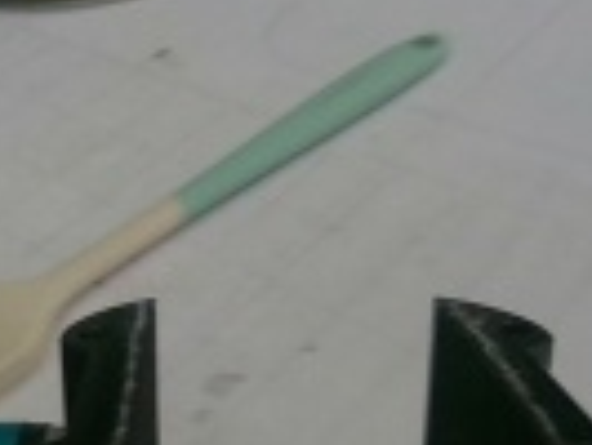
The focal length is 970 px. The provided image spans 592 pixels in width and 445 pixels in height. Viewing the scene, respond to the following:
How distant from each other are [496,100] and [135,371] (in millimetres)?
215

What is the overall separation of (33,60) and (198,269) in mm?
126

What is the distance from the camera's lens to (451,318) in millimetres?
101

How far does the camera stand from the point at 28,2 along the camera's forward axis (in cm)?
35.3

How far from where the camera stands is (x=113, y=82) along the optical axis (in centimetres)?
30.8

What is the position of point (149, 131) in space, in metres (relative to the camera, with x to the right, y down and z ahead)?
(-0.043, -0.026, 0.285)

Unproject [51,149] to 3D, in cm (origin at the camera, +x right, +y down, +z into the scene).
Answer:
(-7.2, -2.1, 28.1)

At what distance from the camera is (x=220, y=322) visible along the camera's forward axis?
8.70 inches

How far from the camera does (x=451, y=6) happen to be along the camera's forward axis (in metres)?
0.330

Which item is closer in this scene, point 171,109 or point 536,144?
point 536,144

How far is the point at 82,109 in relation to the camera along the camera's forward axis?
297 millimetres

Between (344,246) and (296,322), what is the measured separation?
0.092 feet

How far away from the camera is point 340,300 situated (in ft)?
0.738

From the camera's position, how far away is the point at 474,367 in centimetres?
9.3

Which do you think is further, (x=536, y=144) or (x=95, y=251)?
(x=536, y=144)

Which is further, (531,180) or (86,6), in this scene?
(86,6)

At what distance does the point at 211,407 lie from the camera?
201 millimetres

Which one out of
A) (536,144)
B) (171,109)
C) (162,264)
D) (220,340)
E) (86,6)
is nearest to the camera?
(220,340)

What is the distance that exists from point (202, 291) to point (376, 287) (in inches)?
1.60

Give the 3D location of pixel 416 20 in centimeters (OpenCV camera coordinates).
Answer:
(3.7, -6.4, 32.4)

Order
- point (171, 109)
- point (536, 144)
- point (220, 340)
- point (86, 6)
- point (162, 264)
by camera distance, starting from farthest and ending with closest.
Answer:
point (86, 6), point (171, 109), point (536, 144), point (162, 264), point (220, 340)

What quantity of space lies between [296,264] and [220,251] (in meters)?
0.020

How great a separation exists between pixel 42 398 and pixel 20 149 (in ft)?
0.330
